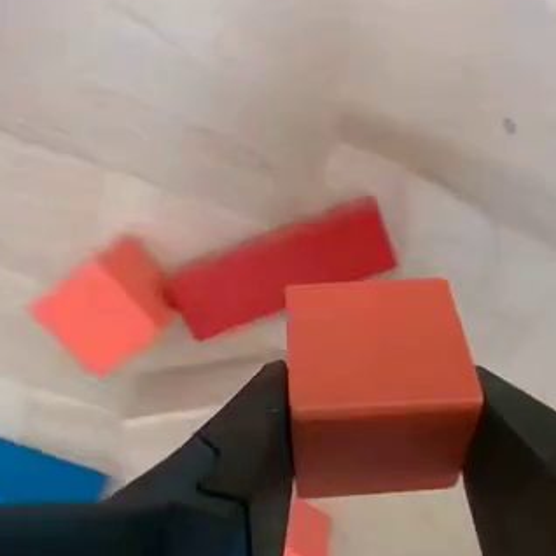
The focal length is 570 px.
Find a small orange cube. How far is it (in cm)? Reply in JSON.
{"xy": [105, 313], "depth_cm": 17.7}
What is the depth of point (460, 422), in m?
0.089
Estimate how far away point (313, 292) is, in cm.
10.5
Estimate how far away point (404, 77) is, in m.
0.179
